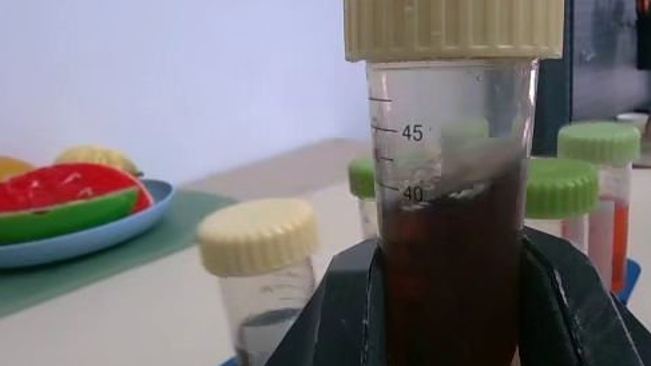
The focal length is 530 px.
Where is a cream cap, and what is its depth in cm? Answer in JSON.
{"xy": [262, 235], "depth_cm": 15.1}
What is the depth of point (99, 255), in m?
0.468
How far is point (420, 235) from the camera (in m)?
0.081
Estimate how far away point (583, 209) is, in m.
0.170
